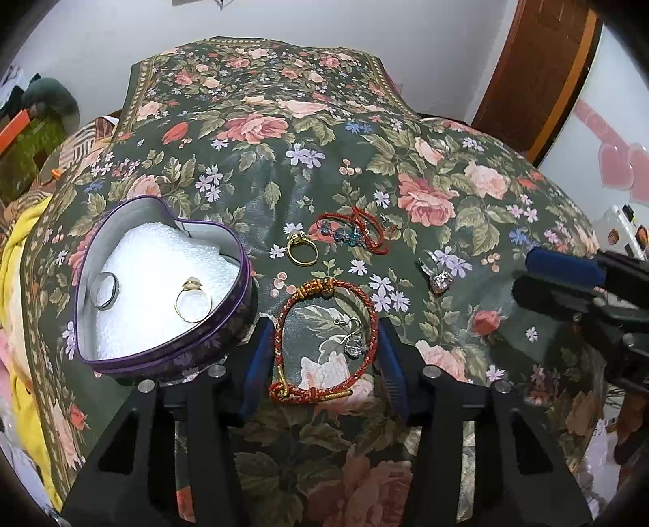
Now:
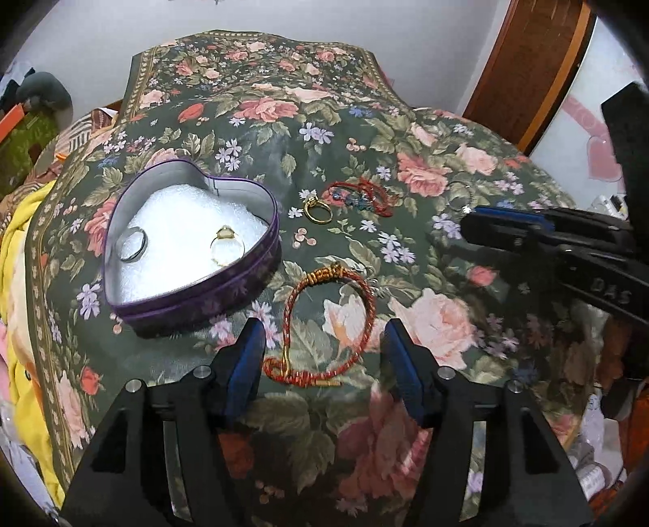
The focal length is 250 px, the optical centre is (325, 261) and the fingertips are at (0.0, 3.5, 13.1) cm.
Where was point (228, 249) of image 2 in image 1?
[196, 304]
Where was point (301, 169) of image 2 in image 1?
[286, 199]
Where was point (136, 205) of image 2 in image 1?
[110, 245]
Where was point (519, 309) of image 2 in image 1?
[524, 360]
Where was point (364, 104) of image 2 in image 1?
[363, 117]
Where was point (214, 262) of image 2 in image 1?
[181, 318]
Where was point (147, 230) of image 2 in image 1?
[119, 276]
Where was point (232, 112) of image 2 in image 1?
[215, 133]
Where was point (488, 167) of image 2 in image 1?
[500, 189]
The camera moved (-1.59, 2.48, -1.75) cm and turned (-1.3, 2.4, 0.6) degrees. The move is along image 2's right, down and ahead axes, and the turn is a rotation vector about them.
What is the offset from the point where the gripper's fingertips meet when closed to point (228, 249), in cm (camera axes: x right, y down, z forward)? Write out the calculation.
In image 1: (196, 304)
Lens distortion: too large to triangulate
Depth by eye ≈ 11.6 cm
Right of the camera ≈ -4.8 cm
Down from the camera ≈ -0.6 cm
Offset = (right, down, depth) − fingertips = (-4.8, -0.6, 11.6) − (0.0, 3.5, 13.1) = (-4.8, -4.1, -1.5) cm
Between the fingers? no
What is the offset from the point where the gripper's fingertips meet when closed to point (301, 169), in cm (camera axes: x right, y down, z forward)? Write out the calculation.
In image 1: (286, 199)
Lens distortion: small
Corrected for the turn = (286, 199) rotated by (1.3, -2.4, -0.6) degrees = (274, 193)
Shift in x = 274 − 301 = -27 px
Pixels from centre = 274 − 325 = -51 px
Depth = (focal length × move right − pixels from centre × move ahead) ÷ shift = (250 × (-1.59) − (-51) × (-1.75)) ÷ (-27) = (-397.5 − 89.25) ÷ (-27) = -486.75 ÷ (-27) = 18.0 cm
Right of the camera ≈ -1.9 cm
Down from the camera ≈ -7.0 cm
Offset = (right, down, depth) − fingertips = (-1.9, -7.0, 18.0) − (0.0, 3.5, 13.1) = (-1.9, -10.5, 4.9) cm
Between the fingers? no
